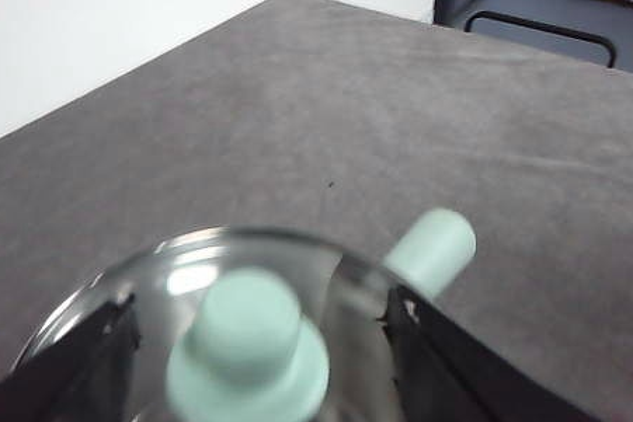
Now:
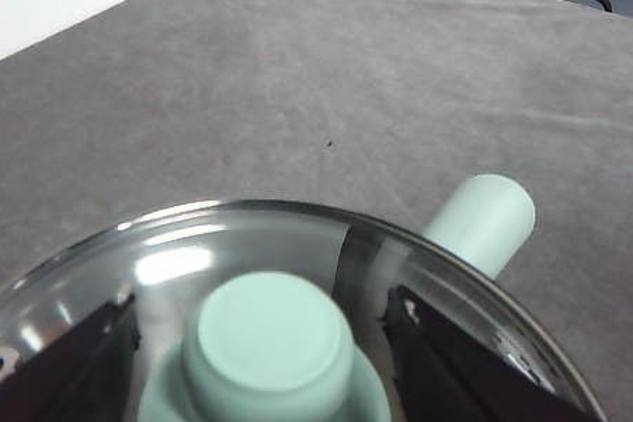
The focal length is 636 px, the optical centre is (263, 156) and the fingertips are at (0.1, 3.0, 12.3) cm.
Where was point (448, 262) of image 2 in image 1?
[393, 279]
